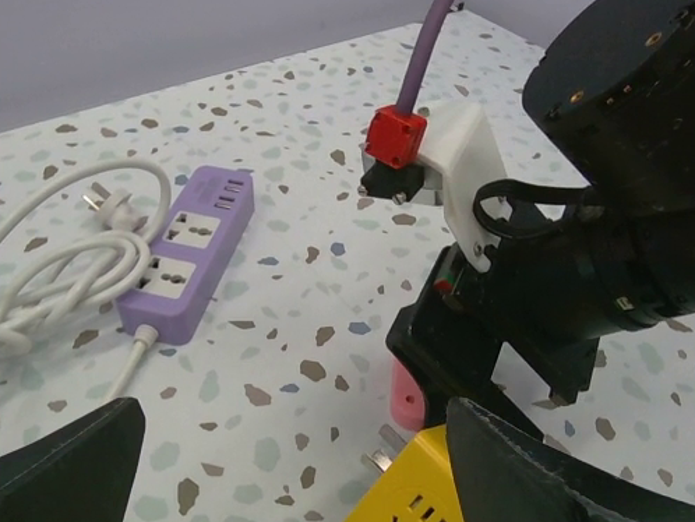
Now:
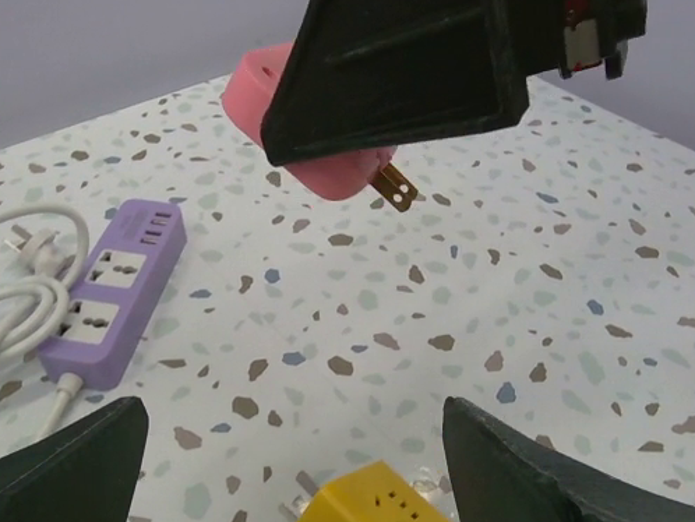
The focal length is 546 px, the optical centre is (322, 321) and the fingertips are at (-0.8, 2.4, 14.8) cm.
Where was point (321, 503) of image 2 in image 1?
[415, 449]
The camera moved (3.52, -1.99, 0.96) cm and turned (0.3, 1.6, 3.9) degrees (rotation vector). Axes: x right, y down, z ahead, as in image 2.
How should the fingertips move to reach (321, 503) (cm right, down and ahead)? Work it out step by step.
Match in image 1: (415, 449)
Lens distortion: small
Corrected for the turn = (415, 449) rotated by (-0.3, -1.6, -3.9) degrees = (408, 445)
Parallax in x = 408 - 321 = 87 px
Pixels from centre = 408 - 322 = 86 px
Depth = (focal length * move right - pixels from centre * move ahead) / parallax = (546 * 3.52 - 86 * 0.96) / 87 = (1921.92 - 82.56) / 87 = 1839.36 / 87 = 21.1 cm
Right of the camera = (x - centre x) * depth / focal length = (321 - 322) * 21.1 / 546 = 0.0 cm
Down from the camera = (y - centre y) * depth / focal length = (503 - 321) * 21.1 / 546 = 7.0 cm
Offset = (right, down, depth) - fingertips = (0.0, 7.0, 21.1) - (-0.8, 2.4, 14.8) = (0.8, 4.6, 6.3) cm
If I closed now, would that point be between the fingertips? no
